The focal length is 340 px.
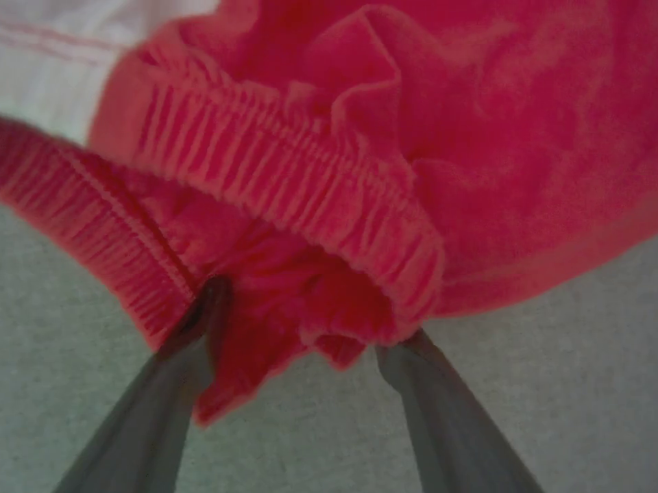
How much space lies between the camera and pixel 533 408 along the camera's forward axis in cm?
12.1

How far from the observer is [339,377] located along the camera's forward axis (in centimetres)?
10.6

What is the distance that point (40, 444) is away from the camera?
9.1cm

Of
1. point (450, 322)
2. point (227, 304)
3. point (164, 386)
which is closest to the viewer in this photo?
point (164, 386)

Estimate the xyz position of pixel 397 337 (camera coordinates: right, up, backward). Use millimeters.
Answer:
(16, -21, -79)

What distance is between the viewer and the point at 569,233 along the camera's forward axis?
10.6 centimetres

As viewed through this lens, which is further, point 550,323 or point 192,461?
point 550,323

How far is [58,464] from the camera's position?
0.091 m

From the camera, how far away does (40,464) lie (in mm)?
91

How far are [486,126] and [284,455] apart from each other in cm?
11.7

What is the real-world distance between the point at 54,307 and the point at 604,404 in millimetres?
188

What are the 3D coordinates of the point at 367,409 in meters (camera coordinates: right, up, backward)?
(0.012, -0.051, -0.108)

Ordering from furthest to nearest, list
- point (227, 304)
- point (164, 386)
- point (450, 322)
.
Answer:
point (450, 322) → point (227, 304) → point (164, 386)

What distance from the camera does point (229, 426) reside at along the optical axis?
0.100m

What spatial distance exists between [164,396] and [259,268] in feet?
0.127

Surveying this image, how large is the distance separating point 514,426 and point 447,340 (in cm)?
4.1

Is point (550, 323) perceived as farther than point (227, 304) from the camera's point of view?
Yes

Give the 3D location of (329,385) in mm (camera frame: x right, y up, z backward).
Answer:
(0, -43, -105)

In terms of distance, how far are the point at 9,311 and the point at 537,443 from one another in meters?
0.175

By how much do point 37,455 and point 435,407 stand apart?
0.363 ft

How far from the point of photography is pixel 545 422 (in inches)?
4.82

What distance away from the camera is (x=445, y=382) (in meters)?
0.070
